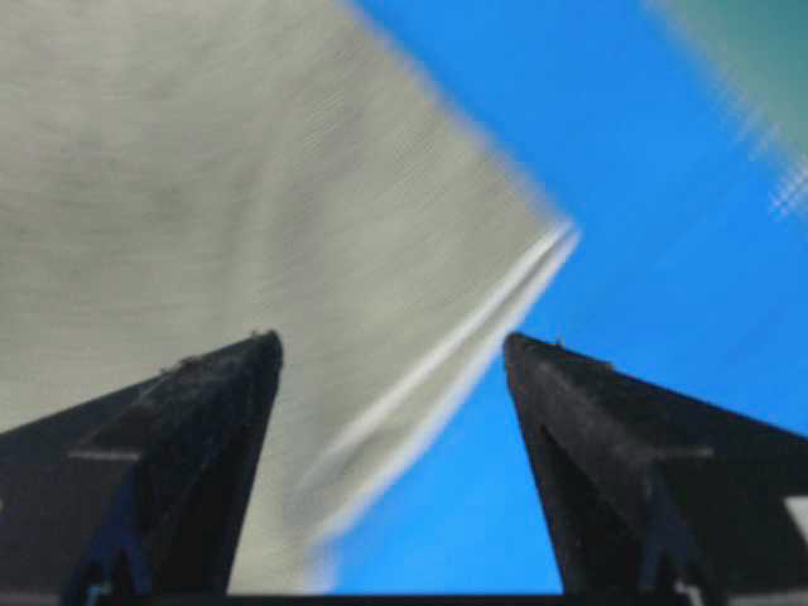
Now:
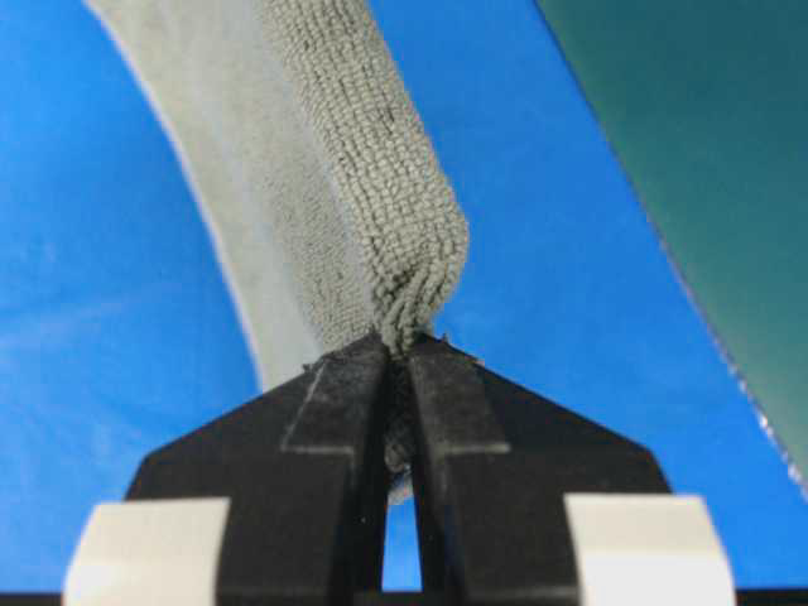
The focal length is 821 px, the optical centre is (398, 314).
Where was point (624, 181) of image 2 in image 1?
out of view
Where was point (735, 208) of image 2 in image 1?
out of view
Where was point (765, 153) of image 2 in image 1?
out of view
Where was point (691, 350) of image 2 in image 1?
[683, 95]
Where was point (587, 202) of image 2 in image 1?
out of view
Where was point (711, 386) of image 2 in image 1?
[716, 134]
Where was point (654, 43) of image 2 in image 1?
out of view
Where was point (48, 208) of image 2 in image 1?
out of view
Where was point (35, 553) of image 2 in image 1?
out of view
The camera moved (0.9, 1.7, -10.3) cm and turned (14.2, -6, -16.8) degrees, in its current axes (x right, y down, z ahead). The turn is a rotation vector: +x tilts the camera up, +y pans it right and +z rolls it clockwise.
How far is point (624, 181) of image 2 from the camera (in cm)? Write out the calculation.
In image 1: out of view, so can't triangulate
Estimated depth ≈ 46.3 cm
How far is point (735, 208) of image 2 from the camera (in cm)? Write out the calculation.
In image 1: out of view, so can't triangulate
Estimated depth ≈ 43.7 cm
